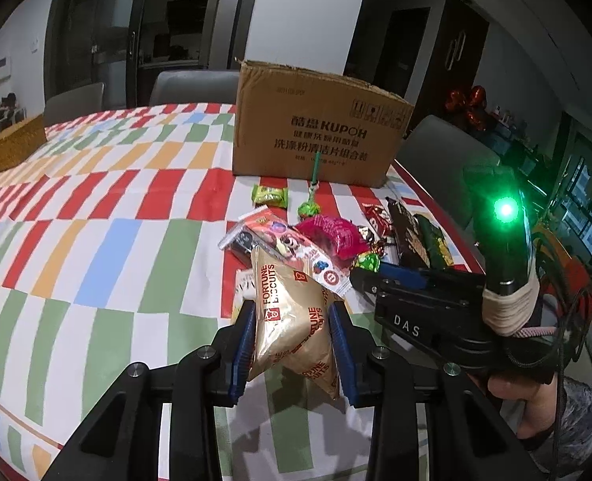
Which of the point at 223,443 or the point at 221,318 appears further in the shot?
the point at 221,318

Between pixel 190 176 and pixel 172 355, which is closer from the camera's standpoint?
pixel 172 355

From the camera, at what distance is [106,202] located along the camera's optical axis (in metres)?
0.231

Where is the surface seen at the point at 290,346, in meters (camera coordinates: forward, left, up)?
(0.092, 0.002, -0.043)

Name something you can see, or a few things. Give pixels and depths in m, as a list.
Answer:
- crinkled gold foil pack [292, 317]: 0.096 m
- checked tablecloth [98, 254]: 0.178 m

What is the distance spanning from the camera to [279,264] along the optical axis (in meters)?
0.117

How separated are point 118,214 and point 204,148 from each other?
0.651 ft

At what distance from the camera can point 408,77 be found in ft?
6.975

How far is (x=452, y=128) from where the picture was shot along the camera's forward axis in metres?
0.649

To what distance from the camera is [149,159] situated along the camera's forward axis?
31.8cm

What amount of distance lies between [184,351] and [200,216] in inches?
5.76

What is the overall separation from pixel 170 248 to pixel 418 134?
89.0 centimetres

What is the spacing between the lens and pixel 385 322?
132mm

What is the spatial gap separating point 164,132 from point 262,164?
26.7 centimetres

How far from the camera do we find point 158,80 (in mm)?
610

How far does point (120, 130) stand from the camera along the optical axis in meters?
0.409

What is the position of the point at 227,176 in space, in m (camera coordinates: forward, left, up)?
(0.311, 0.091, 0.087)
